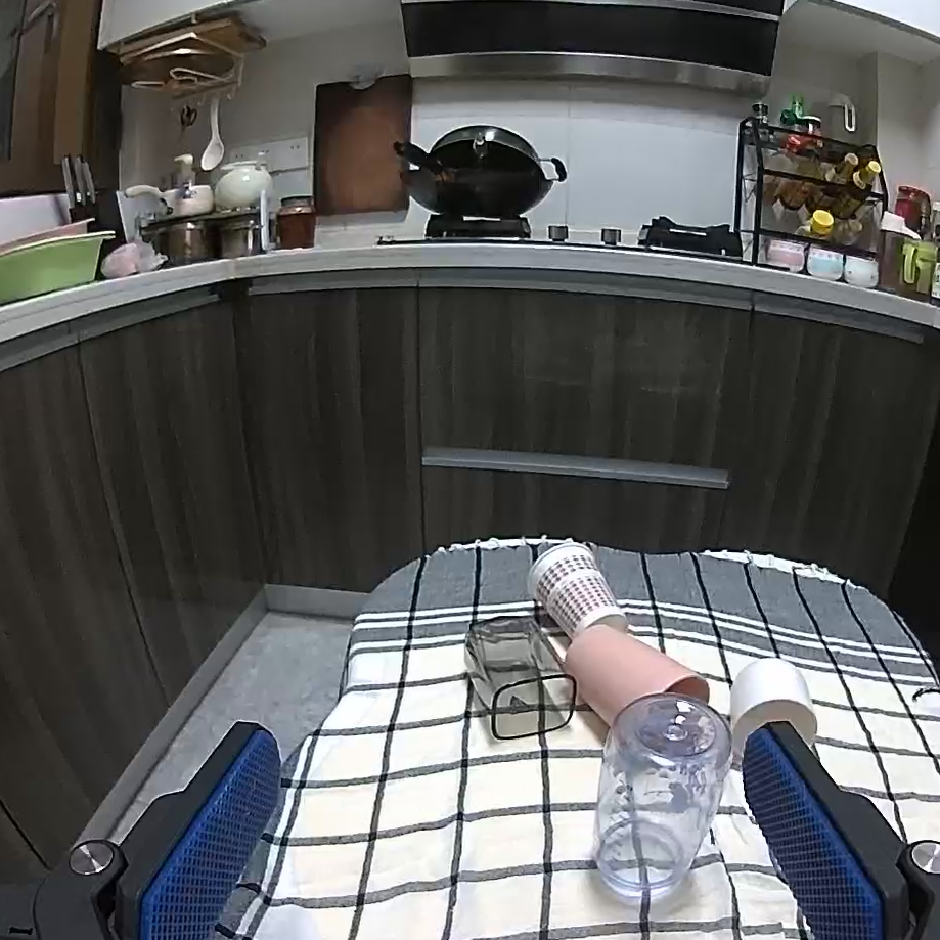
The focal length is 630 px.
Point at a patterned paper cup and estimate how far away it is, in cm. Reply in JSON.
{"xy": [573, 587], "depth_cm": 57.7}
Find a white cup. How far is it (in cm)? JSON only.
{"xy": [772, 703], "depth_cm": 42.6}
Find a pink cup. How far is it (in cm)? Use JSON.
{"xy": [637, 672], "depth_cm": 45.2}
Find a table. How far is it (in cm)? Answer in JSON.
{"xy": [451, 852], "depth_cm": 37.7}
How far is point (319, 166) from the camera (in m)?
1.416
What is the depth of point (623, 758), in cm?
30.5
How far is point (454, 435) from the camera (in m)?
1.184
